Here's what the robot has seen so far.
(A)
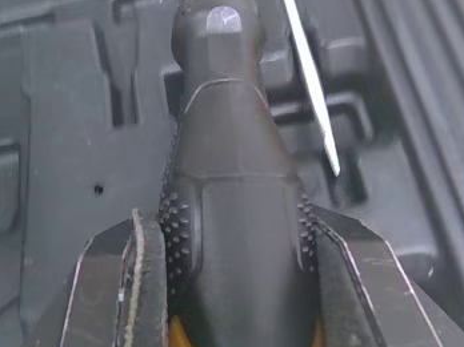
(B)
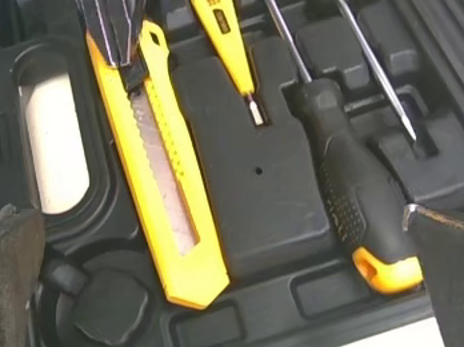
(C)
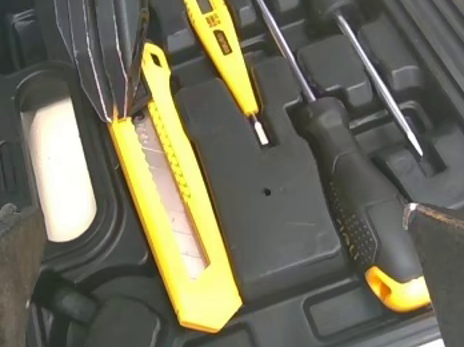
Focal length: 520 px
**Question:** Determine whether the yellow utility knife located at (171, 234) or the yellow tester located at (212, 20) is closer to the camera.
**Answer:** yellow utility knife

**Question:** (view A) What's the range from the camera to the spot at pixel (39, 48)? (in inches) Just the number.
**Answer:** 6.1

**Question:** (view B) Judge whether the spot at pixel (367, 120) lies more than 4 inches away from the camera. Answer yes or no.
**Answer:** Yes

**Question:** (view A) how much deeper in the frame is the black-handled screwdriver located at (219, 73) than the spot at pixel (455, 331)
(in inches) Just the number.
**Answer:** 1.5

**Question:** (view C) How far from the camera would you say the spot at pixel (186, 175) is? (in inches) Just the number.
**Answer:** 8.0

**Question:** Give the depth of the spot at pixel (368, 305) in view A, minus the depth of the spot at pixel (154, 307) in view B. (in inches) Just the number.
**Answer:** -4.8

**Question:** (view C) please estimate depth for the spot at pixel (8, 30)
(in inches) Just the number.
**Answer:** 10.1

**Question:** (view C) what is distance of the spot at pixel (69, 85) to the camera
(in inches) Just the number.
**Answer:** 9.0

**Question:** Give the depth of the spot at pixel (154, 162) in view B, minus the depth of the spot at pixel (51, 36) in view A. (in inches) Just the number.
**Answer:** 1.9

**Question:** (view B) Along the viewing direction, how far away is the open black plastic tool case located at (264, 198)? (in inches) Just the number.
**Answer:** 7.8

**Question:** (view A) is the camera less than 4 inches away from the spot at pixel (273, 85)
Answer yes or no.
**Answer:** No

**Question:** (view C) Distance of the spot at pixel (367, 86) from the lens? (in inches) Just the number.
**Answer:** 8.5

